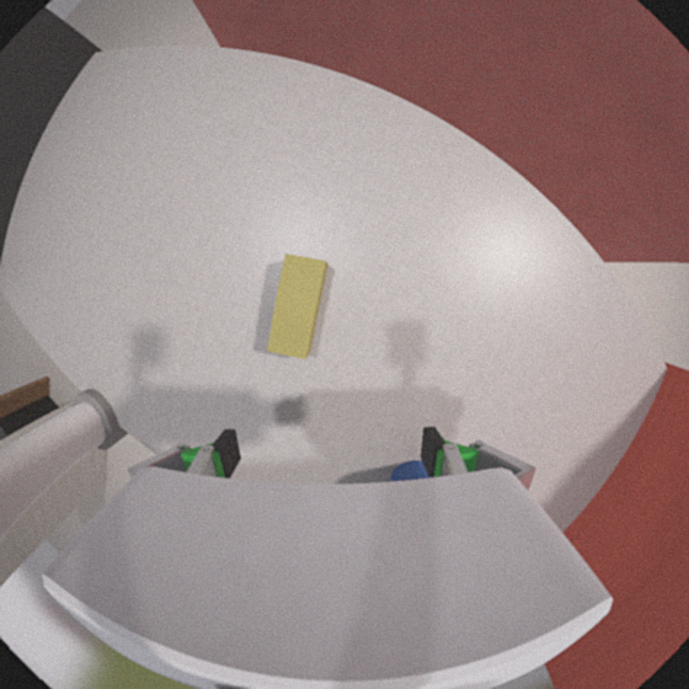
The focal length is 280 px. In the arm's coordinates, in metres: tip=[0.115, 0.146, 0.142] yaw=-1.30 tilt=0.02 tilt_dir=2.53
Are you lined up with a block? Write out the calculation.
Block: at (297, 305)
Spot straight below the gripper: (336, 376)
Offset right in the picture ≈ -0.028 m
Offset up in the picture ≈ 0.070 m
Picture right, in the arm's axes = (cos(yaw), sin(yaw)) = (cos(-1.30), sin(-1.30)) = (0.267, -0.964)
Picture up, in the arm's axes = (-sin(yaw), cos(yaw)) = (0.964, 0.267)
Move = offset right · picture right + offset up · picture up = -0.028 · (0.267, -0.964) + 0.070 · (0.964, 0.267) = (0.060, 0.046) m
Target = tip + move = (0.115, 0.146) + (0.060, 0.046) = (0.175, 0.192) m
Length of the move = √(0.060² + 0.046²) = 0.076 m
Lined up (within 0.02 m)? 0.076 ≥ 0.02, so no
